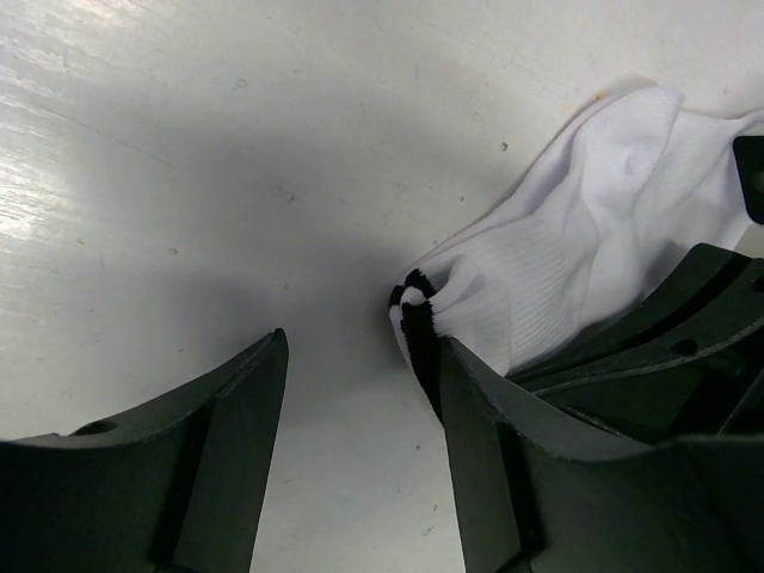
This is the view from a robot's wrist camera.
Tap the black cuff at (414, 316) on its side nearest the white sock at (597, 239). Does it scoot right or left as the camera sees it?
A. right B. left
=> B. left
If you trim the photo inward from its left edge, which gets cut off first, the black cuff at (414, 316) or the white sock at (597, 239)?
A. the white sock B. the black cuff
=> B. the black cuff
